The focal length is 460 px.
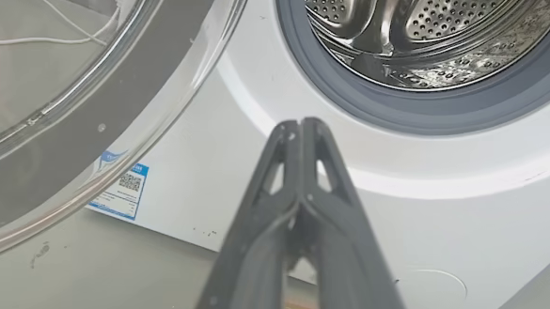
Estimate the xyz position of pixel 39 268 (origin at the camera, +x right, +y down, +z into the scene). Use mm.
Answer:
(-297, 143, 620)

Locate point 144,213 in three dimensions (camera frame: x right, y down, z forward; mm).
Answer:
(-177, 80, 654)

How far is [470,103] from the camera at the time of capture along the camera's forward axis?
0.509m

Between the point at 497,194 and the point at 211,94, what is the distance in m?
0.355

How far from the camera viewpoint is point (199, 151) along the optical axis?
56.7 centimetres

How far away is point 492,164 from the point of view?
0.533m

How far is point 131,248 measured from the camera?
0.676m

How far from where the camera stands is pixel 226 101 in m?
0.518

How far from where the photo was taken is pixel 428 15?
0.809 meters

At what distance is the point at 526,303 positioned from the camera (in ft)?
2.776

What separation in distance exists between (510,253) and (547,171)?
137mm

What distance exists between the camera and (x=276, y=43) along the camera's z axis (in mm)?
487

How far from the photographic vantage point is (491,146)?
52.0cm

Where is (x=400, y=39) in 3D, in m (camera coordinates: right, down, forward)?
(0.235, -0.216, 0.845)
